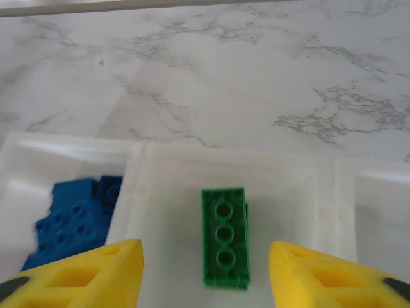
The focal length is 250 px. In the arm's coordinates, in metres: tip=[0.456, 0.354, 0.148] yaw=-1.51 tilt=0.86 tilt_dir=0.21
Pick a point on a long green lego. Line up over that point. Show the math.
Long green lego: pixel (225, 236)
Spot straight below the gripper: (228, 259)
Error right in the picture: about -0.002 m
Error up in the picture: about 0.014 m
Picture right, in the arm's axes = (cos(yaw), sin(yaw)) = (cos(-1.51), sin(-1.51)) = (0.061, -0.998)
Picture up, in the arm's axes = (-sin(yaw), cos(yaw)) = (0.998, 0.061)
Move = error right * picture right + error up * picture up = -0.002 * (0.061, -0.998) + 0.014 * (0.998, 0.061) = (0.014, 0.003) m
New position = tip + move = (0.456, 0.354) + (0.014, 0.003) = (0.470, 0.357) m
Length of the move = sqrt(0.014^2 + 0.003^2) = 0.014 m
Already lined up (within 0.02 m)? 0.014 < 0.02, so yes
